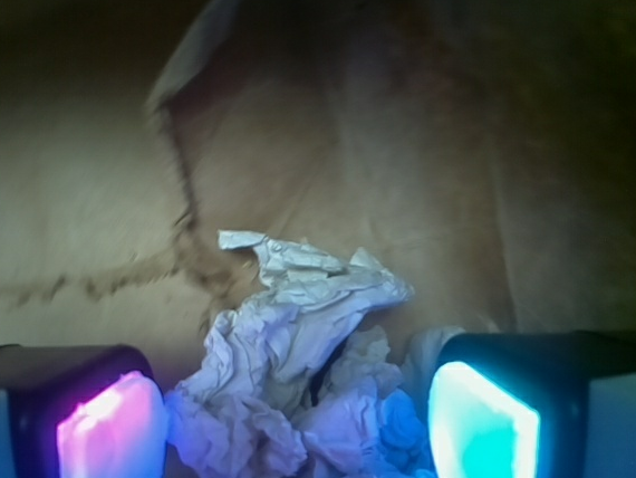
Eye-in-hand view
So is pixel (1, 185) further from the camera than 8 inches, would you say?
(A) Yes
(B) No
(B)
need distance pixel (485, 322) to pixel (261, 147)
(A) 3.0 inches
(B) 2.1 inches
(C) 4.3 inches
(A)
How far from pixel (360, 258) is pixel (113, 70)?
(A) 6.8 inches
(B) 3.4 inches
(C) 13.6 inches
(B)
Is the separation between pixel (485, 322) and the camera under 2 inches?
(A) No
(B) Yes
(A)
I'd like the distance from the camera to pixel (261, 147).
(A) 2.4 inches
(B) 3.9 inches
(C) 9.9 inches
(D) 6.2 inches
(B)
